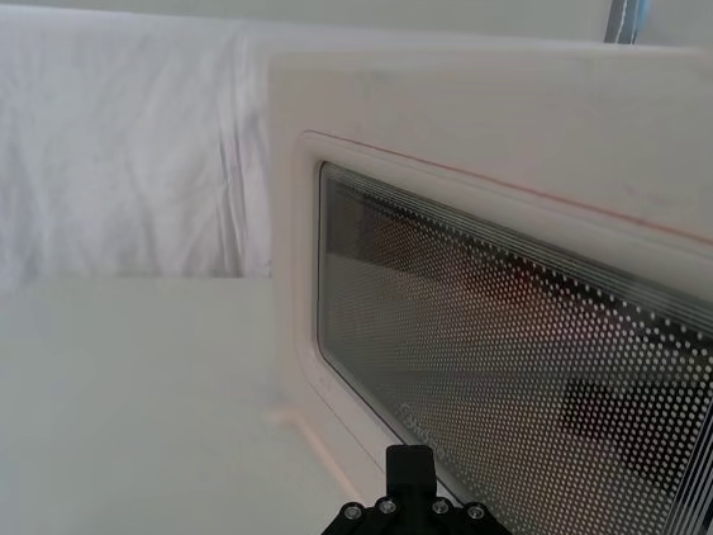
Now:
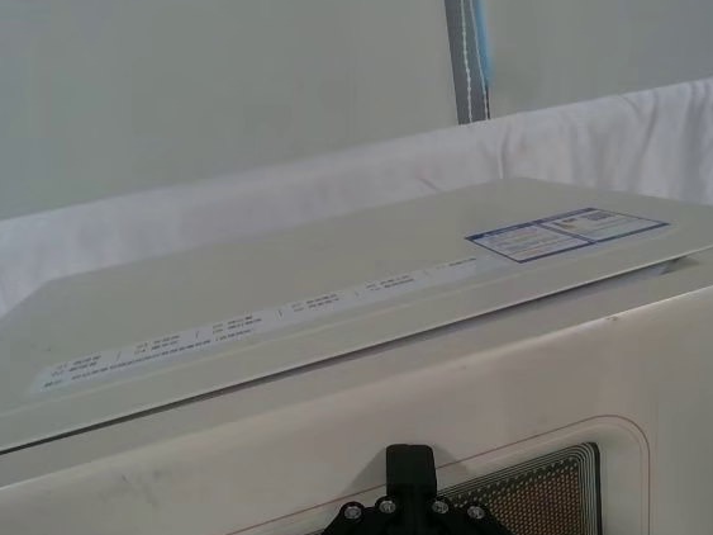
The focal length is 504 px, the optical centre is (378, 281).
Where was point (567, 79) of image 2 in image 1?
[710, 44]
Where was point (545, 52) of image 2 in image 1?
[697, 14]
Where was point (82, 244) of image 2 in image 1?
[320, 51]
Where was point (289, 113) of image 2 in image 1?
[466, 12]
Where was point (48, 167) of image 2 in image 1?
[274, 8]
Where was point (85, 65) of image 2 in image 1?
out of view
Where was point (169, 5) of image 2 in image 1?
out of view
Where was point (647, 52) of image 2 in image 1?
out of view
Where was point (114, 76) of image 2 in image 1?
out of view
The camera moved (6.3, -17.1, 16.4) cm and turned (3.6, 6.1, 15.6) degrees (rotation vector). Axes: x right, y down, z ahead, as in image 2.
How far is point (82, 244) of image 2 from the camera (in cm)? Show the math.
Same point in image 1: (320, 51)
Lens distortion: small
With the camera's turn undone = (320, 51) rotated by (-3.6, -6.1, -15.6) degrees = (212, 114)
Shift in x = 212 − 82 = 130 px
Pixels from centre = 212 − 378 = -166 px
Depth = (focal length × move right − pixels from centre × move ahead) / shift = (504 × 6.3 − (-166) × 16.4) / 130 = (3175.2 − (-2722.4)) / 130 = 5897.6 / 130 = 45.4 cm
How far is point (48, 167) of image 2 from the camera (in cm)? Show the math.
Same point in image 1: (274, 8)
Lens distortion: small
With the camera's turn undone = (274, 8) rotated by (-3.6, -6.1, -15.6) degrees = (155, 84)
Shift in x = 155 − 48 = 107 px
Pixels from centre = 155 − 378 = -223 px
Depth = (focal length × move right − pixels from centre × move ahead) / shift = (504 × 6.3 − (-223) × 16.4) / 107 = (3175.2 − (-3657.2)) / 107 = 6832.4 / 107 = 63.9 cm
